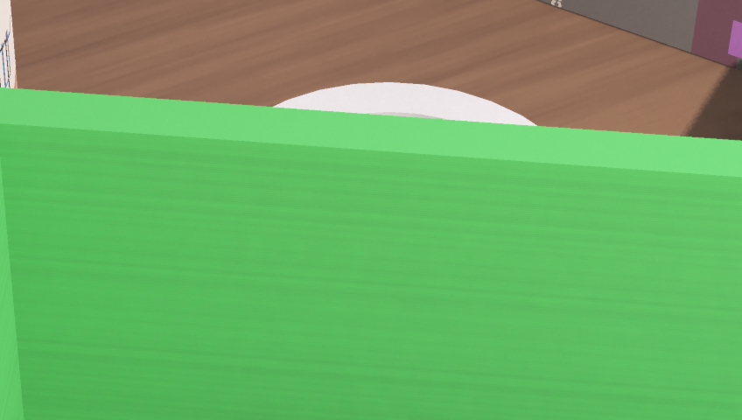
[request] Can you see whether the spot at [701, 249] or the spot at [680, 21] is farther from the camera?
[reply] the spot at [680, 21]
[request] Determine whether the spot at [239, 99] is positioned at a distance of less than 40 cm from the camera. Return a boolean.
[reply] false
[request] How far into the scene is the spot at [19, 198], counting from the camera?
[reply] 51.4 cm
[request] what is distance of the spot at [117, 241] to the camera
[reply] 52.0 cm
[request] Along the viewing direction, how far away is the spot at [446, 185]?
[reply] 50.3 cm
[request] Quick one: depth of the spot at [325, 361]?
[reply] 54.0 cm
